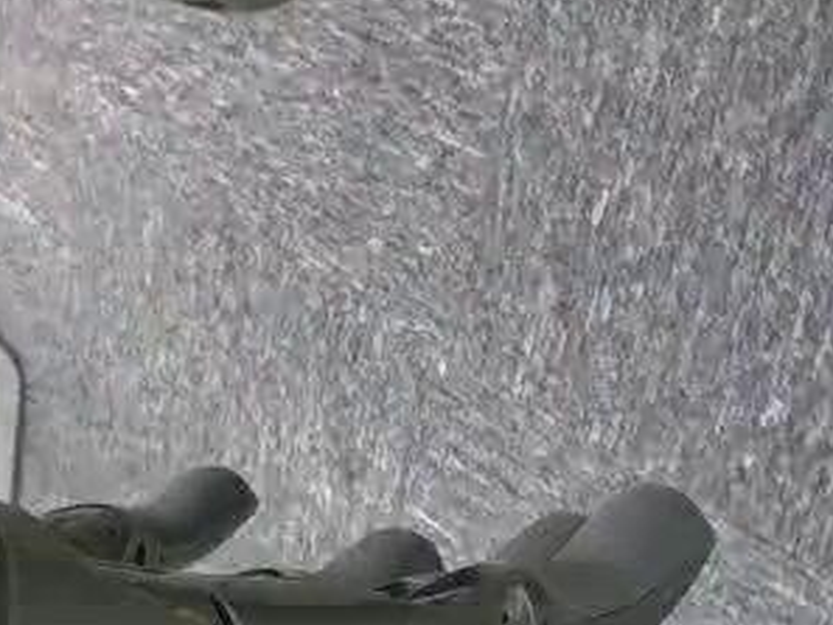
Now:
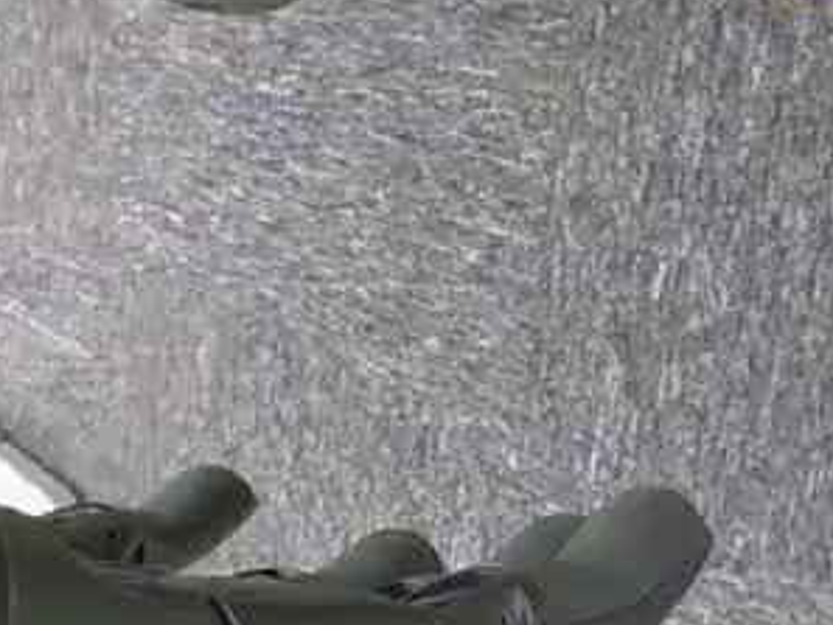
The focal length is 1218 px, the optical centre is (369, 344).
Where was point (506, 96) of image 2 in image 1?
[470, 7]
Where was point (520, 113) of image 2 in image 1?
[483, 26]
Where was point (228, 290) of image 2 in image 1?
[179, 170]
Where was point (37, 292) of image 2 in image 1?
out of view
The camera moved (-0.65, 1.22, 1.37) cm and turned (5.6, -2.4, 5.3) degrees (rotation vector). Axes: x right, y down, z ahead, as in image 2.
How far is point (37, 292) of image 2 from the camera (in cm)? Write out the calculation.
Same point in image 1: out of view, so can't triangulate
Depth by eye ~ 122.7 cm
